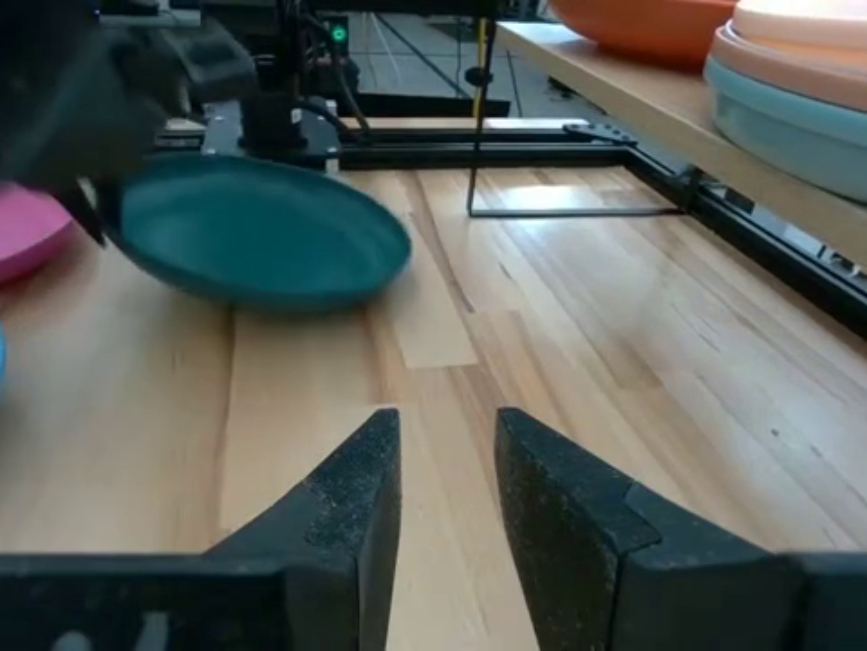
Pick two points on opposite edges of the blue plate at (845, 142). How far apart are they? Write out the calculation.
True span ≈ 2.1 cm
Edge pixels: (831, 191), (854, 111)
Span in the image = √((854 - 831)² + (191 - 111)²) = 83 px
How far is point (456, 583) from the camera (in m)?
0.216
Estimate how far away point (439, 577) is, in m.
0.218
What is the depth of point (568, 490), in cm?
7.3
